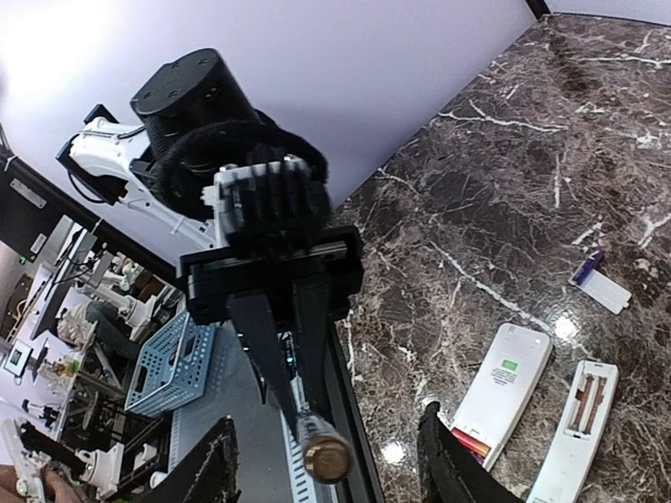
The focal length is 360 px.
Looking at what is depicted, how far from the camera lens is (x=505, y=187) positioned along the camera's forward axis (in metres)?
0.413

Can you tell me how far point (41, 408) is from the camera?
2.362 m

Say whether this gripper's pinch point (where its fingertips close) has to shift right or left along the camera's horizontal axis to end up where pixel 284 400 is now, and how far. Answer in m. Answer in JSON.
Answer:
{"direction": "left", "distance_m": 0.019}

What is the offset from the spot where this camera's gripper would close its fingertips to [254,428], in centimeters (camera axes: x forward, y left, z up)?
(40.8, 11.0, -21.9)

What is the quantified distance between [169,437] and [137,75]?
2.453 feet

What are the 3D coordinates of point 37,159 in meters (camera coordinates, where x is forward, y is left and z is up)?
(0.573, 0.610, 0.196)

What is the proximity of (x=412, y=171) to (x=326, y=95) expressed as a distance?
21.6 cm

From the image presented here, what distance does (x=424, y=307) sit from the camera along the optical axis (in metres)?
0.411

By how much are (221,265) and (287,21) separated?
558 millimetres

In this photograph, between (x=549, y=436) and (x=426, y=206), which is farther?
(x=426, y=206)

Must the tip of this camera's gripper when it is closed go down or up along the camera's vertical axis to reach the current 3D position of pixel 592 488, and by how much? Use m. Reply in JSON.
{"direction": "down", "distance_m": 0.124}

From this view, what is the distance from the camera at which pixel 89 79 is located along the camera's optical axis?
1.719 feet

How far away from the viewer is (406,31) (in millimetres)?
584

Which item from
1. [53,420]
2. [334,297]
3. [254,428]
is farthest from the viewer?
[53,420]

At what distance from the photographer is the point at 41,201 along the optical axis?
0.676m

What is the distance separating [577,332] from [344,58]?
1.894 ft

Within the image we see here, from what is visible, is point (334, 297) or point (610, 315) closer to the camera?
point (334, 297)

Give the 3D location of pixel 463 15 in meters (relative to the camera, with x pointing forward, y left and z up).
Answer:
(0.577, -0.278, 0.476)

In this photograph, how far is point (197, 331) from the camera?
75.0cm

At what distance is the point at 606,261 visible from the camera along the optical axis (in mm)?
266

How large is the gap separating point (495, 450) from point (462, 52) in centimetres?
69.5

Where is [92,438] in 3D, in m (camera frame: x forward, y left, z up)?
(1.929, 1.639, -1.311)

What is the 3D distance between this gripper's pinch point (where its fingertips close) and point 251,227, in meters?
0.072

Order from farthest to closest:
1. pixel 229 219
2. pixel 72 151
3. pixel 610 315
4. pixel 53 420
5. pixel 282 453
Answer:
pixel 53 420 > pixel 282 453 > pixel 72 151 > pixel 610 315 > pixel 229 219

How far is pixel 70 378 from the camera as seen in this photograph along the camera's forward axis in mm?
2440

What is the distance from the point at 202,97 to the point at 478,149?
1.448ft

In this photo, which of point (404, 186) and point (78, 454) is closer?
point (404, 186)
